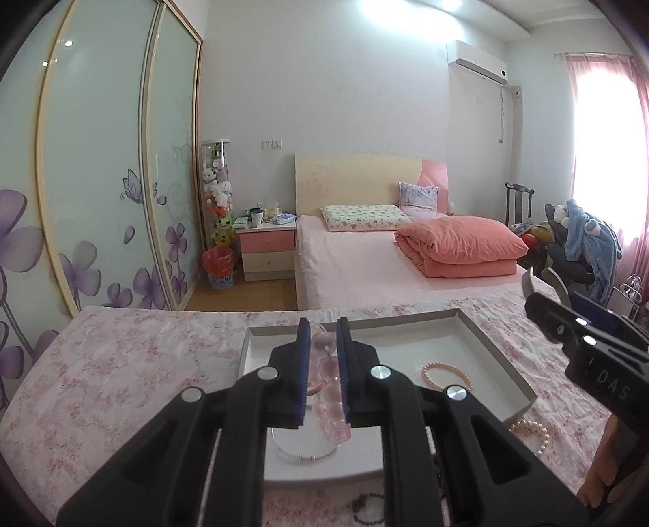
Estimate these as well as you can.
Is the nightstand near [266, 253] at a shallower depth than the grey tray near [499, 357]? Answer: no
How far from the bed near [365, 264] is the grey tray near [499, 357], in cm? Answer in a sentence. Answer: The grey tray near [499, 357] and the bed near [365, 264] sit about 106.6 cm from each other.
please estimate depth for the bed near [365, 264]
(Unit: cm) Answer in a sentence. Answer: Measured from the camera, the bed near [365, 264] is 131.2 cm away.
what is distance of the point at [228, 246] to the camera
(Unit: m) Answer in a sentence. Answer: In this image, the depth of the point at [228, 246] is roughly 1.974 m.
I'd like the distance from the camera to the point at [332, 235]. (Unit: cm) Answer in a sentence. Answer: From where the picture was taken, the point at [332, 235] is about 168.6 cm away.
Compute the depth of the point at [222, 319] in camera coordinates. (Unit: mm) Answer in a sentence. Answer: The point at [222, 319] appears at a camera distance of 382 mm.
